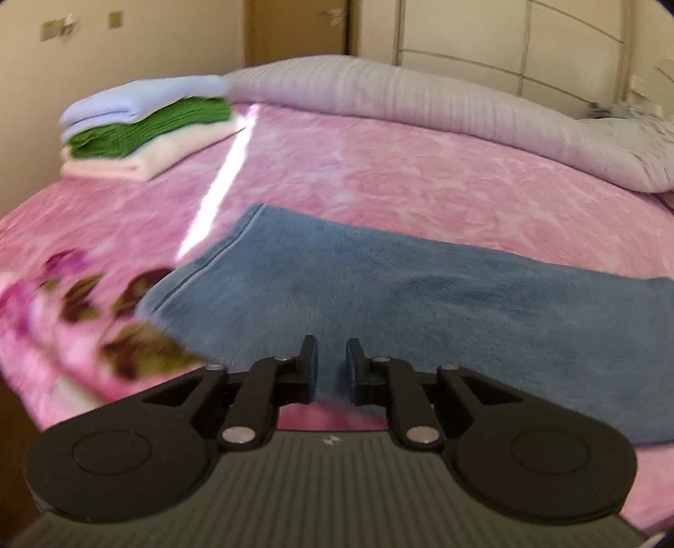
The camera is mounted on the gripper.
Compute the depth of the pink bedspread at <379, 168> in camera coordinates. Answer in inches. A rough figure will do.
Approx. 17 inches.
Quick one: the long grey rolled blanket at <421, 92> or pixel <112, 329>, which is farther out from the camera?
The long grey rolled blanket at <421, 92>.
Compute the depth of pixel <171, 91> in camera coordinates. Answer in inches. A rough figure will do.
Approx. 14 inches.
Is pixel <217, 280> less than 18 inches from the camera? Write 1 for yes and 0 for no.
1
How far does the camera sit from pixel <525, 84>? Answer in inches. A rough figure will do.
Approx. 57 inches.
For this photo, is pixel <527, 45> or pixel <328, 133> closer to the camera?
Pixel <328, 133>.
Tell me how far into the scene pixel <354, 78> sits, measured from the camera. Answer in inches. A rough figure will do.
Approx. 26 inches.
